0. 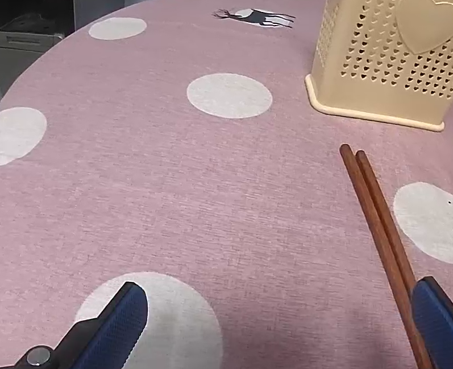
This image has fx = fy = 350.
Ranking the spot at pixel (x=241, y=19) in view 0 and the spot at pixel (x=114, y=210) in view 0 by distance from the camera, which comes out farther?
Farther: the spot at pixel (x=241, y=19) in view 0
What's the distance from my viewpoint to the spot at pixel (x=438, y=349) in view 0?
Around 8.0 centimetres.
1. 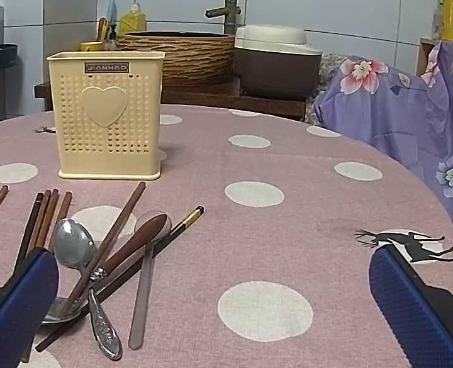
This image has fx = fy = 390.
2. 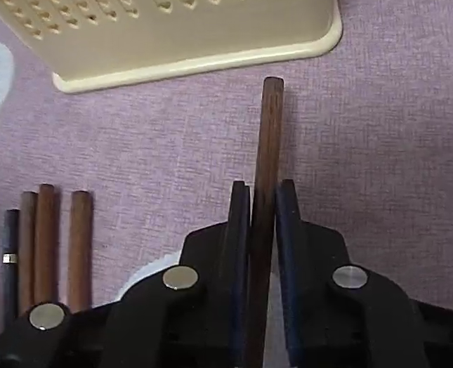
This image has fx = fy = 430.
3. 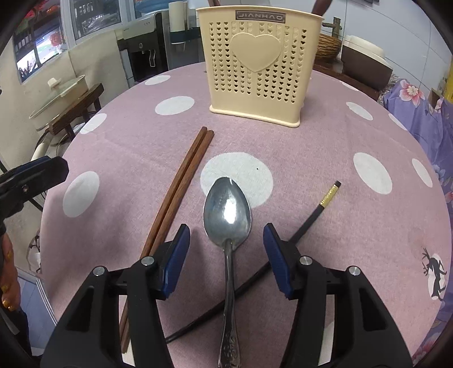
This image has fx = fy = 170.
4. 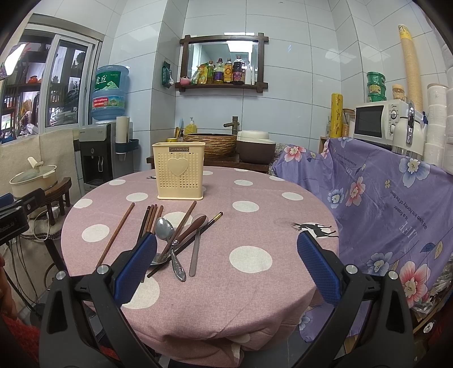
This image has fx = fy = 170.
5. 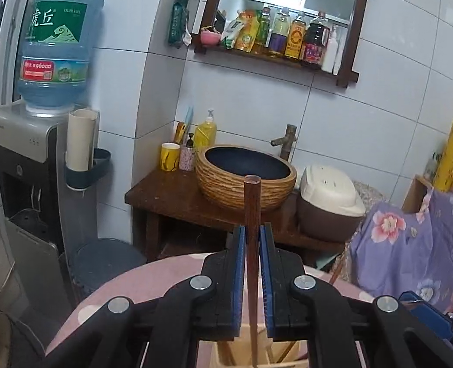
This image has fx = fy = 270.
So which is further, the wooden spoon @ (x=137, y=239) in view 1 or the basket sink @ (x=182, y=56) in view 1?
The farther one is the basket sink.
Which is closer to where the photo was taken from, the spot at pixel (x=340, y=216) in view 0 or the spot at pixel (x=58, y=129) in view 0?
Looks like the spot at pixel (x=340, y=216) in view 0.
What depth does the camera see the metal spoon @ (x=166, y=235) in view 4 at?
30.5 centimetres, roughly.
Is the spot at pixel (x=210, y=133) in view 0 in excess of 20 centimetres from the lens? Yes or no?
Yes.
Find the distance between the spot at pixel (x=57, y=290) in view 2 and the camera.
The camera is 15.5 centimetres from the spot at pixel (x=57, y=290) in view 2.
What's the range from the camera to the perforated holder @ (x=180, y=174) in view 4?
Around 45.9 centimetres.
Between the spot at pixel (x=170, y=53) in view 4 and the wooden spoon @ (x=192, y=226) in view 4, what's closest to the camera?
Looks like the wooden spoon @ (x=192, y=226) in view 4.
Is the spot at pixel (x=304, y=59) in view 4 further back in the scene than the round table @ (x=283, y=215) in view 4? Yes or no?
Yes.
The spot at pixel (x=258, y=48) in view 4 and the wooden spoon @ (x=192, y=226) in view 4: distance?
Estimated: 150.2 centimetres.
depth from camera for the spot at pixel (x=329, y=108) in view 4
The spot at pixel (x=329, y=108) in view 4 sits about 123.7 centimetres away.
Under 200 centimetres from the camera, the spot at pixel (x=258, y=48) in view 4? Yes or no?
Yes.
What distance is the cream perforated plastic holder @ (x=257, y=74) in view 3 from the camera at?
17.7 centimetres or so.
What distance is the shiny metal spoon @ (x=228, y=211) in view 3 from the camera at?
Depth: 13.0 centimetres.
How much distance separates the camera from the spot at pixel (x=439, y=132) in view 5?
I'd estimate 106.6 centimetres.
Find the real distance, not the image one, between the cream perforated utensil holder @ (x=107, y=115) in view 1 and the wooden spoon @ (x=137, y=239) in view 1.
Straight line: 18.6 centimetres.
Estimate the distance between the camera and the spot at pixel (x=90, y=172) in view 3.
18.2 centimetres from the camera.
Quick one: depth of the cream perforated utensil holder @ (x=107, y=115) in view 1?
Roughly 44.7 centimetres.
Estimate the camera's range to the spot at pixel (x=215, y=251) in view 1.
It's roughly 35.6 centimetres from the lens.
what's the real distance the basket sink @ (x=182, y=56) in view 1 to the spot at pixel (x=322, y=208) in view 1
approx 72.7 centimetres
